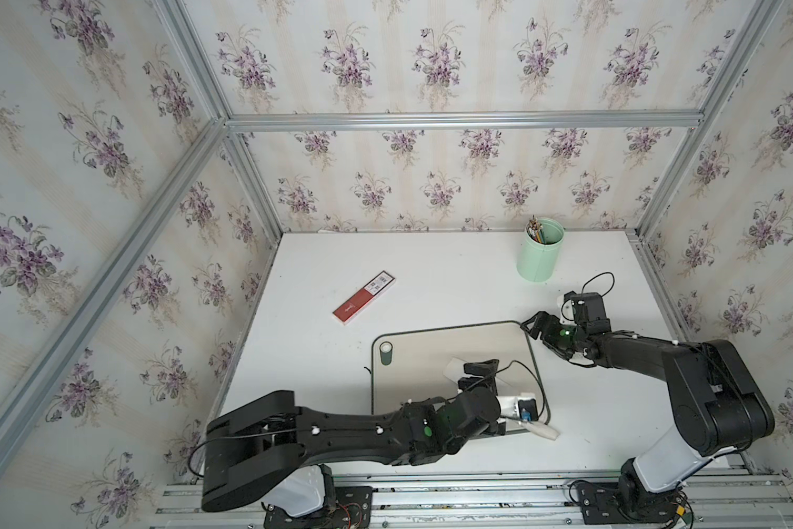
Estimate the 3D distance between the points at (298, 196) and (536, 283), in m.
0.759
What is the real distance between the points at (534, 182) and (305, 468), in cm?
95.7
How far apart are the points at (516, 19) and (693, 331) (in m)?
0.908
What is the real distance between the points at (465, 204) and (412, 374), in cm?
54.9
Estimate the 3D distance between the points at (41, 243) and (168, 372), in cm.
34.9
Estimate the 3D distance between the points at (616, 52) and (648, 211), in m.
0.521
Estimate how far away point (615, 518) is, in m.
0.730
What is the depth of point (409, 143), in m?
1.055
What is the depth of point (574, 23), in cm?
83.5
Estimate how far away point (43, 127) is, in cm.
58.0
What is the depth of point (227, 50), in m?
0.858
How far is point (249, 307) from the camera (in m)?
1.095
